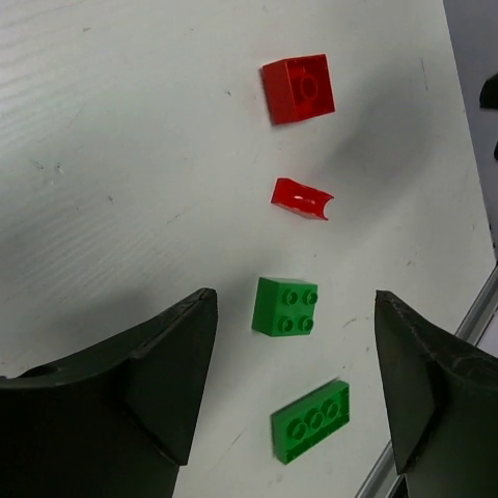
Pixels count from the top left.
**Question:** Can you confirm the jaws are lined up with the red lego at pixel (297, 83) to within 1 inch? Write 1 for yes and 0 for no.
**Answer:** 1

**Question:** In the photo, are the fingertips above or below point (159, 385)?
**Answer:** above

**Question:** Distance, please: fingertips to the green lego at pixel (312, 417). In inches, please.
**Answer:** 6.2

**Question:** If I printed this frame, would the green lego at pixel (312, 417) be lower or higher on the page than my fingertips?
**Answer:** lower

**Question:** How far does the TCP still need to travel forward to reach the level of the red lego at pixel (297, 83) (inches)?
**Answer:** 5.0

